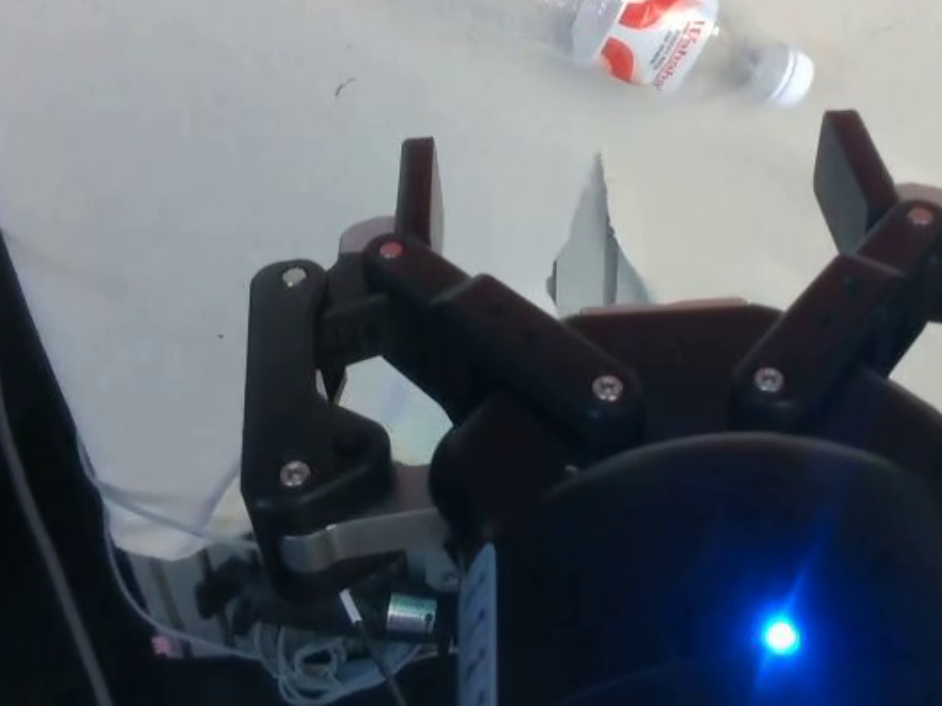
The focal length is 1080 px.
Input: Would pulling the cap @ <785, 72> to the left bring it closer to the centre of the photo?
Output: yes
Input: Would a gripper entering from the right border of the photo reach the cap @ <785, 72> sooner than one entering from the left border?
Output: yes
